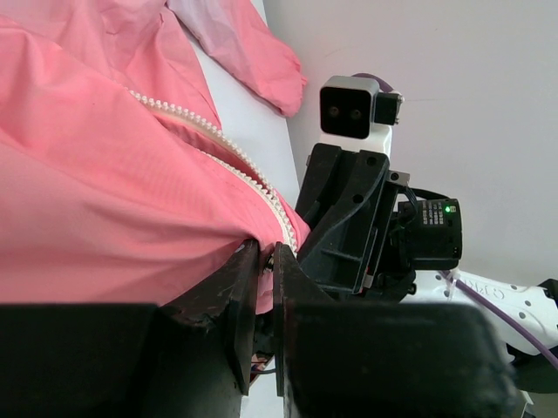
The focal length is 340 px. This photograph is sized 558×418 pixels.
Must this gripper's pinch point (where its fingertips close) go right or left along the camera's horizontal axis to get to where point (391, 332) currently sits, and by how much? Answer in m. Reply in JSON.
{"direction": "right", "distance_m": 0.017}

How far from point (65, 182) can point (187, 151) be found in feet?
0.16

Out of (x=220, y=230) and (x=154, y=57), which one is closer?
(x=220, y=230)

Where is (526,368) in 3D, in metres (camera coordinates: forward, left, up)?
(0.391, -0.286, -0.181)

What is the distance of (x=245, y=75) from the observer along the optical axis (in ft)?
1.88

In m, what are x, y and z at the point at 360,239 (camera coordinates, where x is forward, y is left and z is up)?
(0.236, -0.056, -0.019)

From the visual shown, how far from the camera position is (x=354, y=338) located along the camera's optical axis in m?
0.03

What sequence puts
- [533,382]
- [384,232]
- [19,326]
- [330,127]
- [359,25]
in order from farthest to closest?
[359,25], [533,382], [330,127], [384,232], [19,326]

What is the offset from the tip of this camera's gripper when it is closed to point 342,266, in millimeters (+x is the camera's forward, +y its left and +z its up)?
(83, -49, -21)

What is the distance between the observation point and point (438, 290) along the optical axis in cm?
37.0

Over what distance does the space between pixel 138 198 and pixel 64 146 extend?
3.8 cm

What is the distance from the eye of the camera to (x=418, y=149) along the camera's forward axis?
667 mm

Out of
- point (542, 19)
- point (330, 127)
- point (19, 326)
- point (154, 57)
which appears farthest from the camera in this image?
point (542, 19)

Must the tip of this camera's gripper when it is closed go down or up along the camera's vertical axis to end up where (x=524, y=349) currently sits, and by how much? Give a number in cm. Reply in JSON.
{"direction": "down", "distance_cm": 13.8}

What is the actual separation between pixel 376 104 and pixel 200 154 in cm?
16.6

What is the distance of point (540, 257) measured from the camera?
598 millimetres

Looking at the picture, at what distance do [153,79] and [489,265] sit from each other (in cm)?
64.4

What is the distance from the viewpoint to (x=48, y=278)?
0.13 meters

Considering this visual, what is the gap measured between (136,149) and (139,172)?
11 millimetres

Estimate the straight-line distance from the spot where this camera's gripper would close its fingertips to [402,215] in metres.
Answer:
0.20

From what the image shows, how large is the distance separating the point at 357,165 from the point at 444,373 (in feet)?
0.73

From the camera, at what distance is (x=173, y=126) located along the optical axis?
16.0cm

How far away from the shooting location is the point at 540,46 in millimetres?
554

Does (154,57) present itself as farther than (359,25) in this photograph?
No

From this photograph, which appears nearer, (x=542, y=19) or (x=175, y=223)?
(x=175, y=223)

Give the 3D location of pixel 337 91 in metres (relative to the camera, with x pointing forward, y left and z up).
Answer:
(0.264, -0.045, 0.094)

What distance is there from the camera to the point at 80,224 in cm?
12.8
